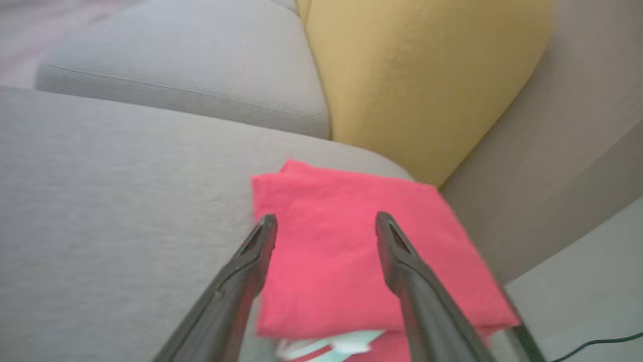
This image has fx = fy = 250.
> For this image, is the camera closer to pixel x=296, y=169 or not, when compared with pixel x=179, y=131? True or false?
True.
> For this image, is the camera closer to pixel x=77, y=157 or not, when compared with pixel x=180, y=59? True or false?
True.
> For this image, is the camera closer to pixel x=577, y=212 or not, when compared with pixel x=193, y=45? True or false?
True.
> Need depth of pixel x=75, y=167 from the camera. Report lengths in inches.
Approx. 8.3 inches.
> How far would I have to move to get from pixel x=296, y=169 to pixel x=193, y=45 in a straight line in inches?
Approx. 18.9 inches.
